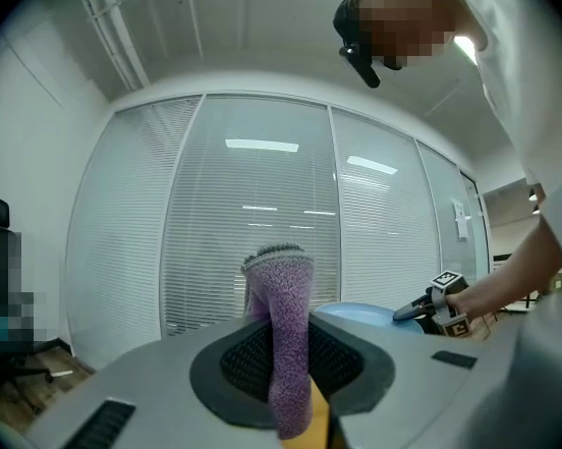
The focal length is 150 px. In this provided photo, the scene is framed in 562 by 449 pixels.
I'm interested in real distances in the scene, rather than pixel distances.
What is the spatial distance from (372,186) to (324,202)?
42.7cm

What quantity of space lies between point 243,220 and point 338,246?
59.6 centimetres

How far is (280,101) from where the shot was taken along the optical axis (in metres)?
1.141

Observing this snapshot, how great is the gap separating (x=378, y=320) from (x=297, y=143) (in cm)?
112.2

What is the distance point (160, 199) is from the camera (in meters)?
0.826

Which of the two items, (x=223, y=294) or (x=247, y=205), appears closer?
(x=223, y=294)

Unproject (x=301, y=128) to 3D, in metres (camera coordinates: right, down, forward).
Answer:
(0.155, -0.741, 1.085)

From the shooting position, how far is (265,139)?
3.347ft

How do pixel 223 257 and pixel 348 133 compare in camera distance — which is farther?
pixel 348 133

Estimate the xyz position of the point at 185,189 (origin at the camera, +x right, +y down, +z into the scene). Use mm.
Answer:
(-593, -223, 873)

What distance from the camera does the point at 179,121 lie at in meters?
0.981

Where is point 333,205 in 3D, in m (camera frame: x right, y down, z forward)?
(0.341, -0.129, 0.969)

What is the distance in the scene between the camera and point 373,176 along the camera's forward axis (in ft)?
3.470

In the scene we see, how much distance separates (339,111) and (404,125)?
35.92 inches

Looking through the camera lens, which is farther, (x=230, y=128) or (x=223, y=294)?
(x=230, y=128)

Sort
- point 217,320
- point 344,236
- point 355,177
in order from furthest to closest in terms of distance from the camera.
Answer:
point 355,177
point 344,236
point 217,320

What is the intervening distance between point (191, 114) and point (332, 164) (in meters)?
1.172

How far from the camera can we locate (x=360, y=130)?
116.7cm

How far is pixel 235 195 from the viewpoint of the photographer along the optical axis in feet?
2.967

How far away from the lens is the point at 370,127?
119.9cm

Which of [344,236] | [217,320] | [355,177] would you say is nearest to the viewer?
[217,320]

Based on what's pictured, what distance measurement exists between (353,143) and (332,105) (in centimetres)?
44.5

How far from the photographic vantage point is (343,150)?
107.9 cm
